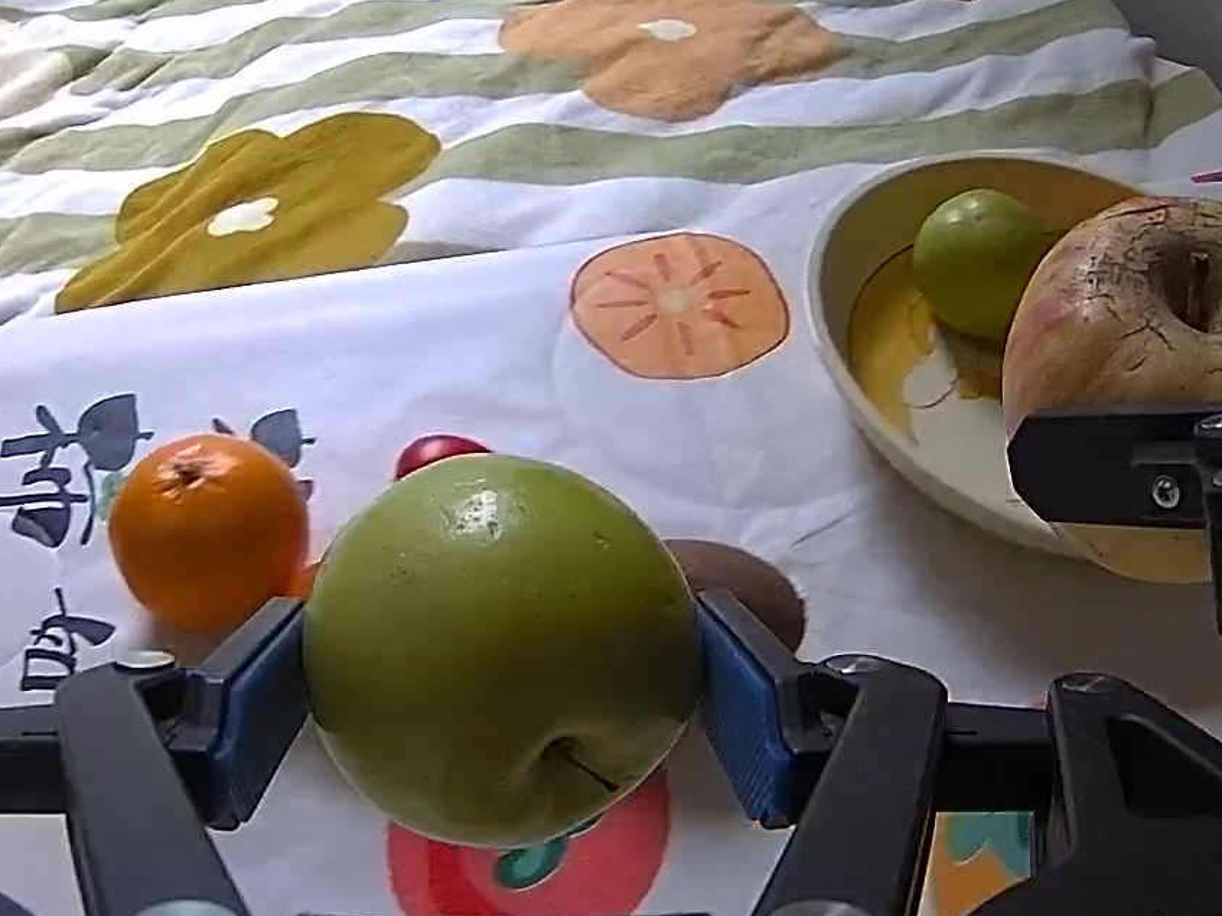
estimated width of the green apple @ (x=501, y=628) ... 1.9 in.
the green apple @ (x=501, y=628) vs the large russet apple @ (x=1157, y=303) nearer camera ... The green apple.
